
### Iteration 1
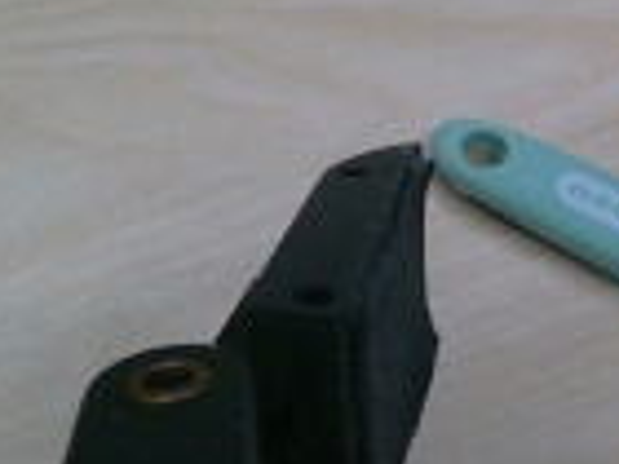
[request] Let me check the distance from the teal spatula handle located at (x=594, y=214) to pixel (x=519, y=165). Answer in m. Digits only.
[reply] 0.015
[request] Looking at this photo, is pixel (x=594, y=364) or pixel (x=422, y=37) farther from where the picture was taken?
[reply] pixel (x=422, y=37)
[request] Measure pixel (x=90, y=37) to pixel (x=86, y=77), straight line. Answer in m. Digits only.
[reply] 0.008
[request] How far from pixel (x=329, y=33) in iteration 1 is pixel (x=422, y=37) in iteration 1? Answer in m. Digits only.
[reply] 0.017

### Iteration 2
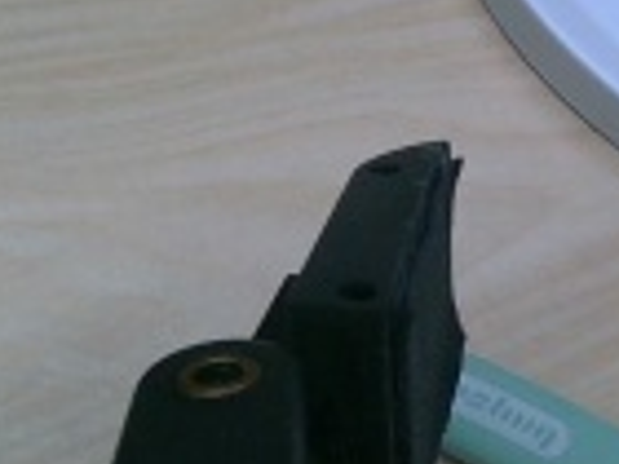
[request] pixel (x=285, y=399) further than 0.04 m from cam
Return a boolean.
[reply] True
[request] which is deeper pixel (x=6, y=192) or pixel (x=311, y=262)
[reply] pixel (x=6, y=192)
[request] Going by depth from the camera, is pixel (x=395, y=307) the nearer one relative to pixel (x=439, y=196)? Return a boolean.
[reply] True
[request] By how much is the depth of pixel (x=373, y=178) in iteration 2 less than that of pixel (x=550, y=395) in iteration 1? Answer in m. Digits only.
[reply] 0.044

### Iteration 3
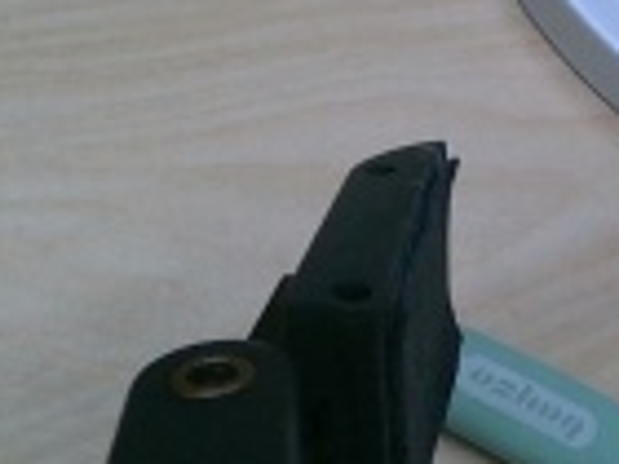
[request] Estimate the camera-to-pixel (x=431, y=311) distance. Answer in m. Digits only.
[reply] 0.094
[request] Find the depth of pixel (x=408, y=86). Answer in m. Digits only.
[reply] 0.188
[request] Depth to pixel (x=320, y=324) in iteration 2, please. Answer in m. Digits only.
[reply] 0.080
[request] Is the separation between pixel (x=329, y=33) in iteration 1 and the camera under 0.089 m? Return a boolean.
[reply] False
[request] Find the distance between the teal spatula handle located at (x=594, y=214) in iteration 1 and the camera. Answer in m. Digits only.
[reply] 0.153
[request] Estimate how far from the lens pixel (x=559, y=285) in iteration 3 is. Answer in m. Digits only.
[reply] 0.169
